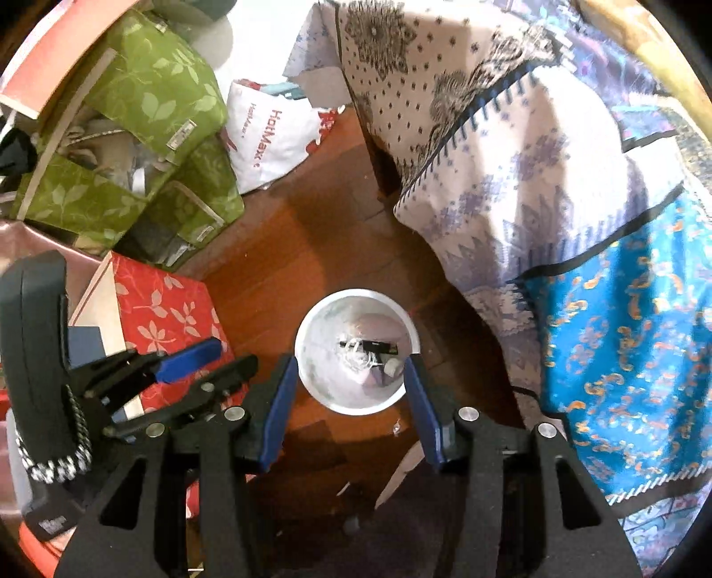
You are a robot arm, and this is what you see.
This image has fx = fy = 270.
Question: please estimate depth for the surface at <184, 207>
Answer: 57.8 cm

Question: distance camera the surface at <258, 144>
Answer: 60.0 cm

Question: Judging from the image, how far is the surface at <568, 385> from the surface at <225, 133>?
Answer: 83.4 cm

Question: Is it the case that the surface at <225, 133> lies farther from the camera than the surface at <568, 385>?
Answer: yes

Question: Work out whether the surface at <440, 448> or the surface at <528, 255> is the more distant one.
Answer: the surface at <528, 255>

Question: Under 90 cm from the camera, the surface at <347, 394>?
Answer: yes

